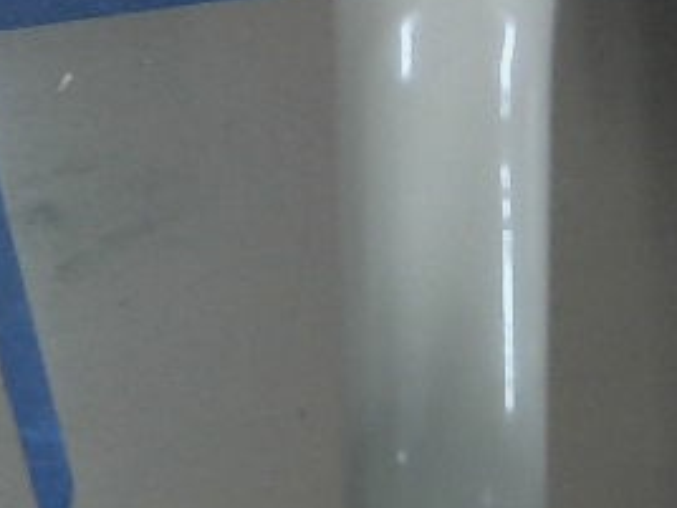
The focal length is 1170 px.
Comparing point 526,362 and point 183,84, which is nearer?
point 526,362

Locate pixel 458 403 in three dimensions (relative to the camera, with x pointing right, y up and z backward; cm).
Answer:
(1.2, -1.5, -11.7)

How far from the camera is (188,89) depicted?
24.5 cm

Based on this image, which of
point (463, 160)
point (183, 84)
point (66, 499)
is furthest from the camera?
point (66, 499)

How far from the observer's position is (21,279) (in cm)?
26.4

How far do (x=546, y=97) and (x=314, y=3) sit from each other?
0.13 meters

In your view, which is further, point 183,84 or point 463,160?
point 183,84

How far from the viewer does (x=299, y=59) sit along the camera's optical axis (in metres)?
0.24

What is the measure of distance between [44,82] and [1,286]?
0.166ft

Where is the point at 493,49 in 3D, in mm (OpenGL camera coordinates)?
(15, 20, -111)

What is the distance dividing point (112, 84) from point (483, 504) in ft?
0.49

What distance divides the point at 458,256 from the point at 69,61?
14.8 centimetres

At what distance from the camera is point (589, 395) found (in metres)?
0.29

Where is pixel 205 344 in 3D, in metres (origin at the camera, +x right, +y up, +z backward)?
(-0.031, -0.021, -0.275)

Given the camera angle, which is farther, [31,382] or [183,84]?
[31,382]

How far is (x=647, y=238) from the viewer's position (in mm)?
270

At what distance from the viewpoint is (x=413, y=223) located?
114 mm

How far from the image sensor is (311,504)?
0.984ft

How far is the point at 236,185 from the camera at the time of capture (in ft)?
0.84

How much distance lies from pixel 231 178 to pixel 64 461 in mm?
86

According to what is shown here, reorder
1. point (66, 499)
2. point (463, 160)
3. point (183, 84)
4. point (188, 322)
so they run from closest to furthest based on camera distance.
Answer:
point (463, 160), point (183, 84), point (188, 322), point (66, 499)

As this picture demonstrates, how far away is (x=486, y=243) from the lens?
114mm
